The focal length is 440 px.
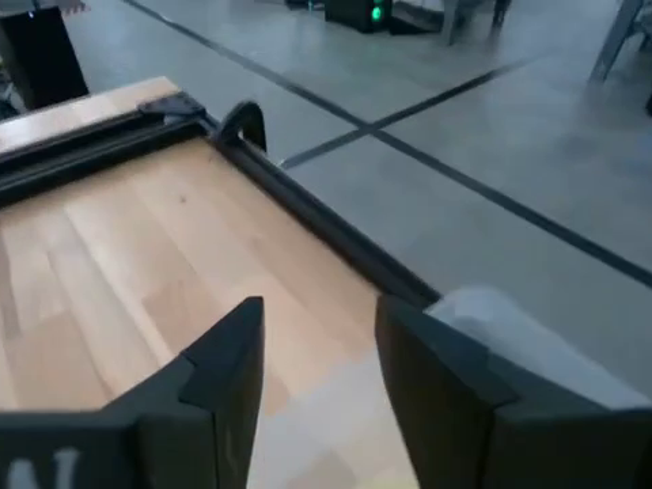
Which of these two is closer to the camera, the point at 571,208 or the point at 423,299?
the point at 423,299

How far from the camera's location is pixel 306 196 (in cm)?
39.7

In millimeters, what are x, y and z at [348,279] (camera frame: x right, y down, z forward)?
(16, 27, 342)

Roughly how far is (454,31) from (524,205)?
2127mm

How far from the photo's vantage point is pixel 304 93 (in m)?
2.69

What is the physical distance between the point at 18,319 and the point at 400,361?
32.8 centimetres

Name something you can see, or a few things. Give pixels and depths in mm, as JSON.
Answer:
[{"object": "table", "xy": [318, 319], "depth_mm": 313}]

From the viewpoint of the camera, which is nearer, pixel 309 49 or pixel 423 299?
pixel 423 299

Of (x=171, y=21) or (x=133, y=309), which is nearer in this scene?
(x=133, y=309)

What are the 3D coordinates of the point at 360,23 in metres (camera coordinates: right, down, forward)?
(0.262, -1.707, 3.435)

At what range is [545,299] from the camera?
5.080ft

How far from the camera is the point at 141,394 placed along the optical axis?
6.0 cm

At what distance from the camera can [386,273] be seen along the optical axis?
1.086 feet

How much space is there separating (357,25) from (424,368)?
382.1 cm

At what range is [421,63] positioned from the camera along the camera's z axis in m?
3.04

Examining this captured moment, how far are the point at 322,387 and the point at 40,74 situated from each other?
2.40 metres

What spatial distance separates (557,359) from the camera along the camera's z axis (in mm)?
231

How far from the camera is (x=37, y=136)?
1.663 feet
